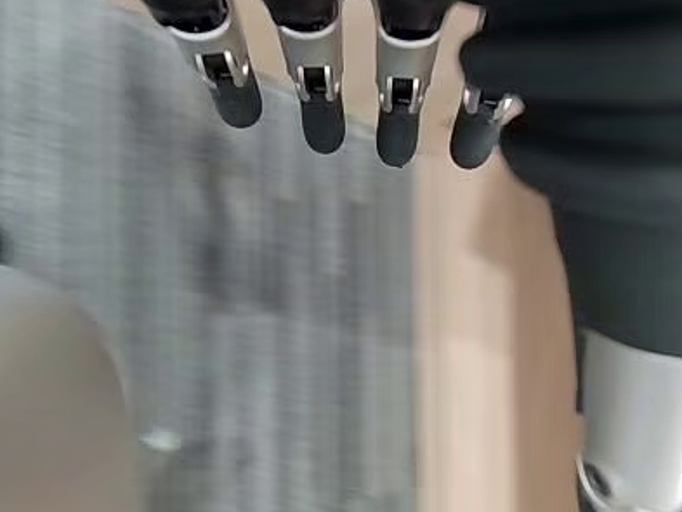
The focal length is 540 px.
I'm trying to figure out how much farther back pixel (507, 323) is than pixel (146, 174). Any idea, in m? Format: JSON
Answer:
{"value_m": 0.094}
I'm trying to figure out how much farther back pixel (424, 242) is than pixel (99, 184). Any idea, in m? Format: JSON
Answer:
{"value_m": 0.157}
Tell me how far it is between pixel (146, 174) and pixel (341, 486). Use m. Format: JSON
Answer:
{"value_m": 0.435}
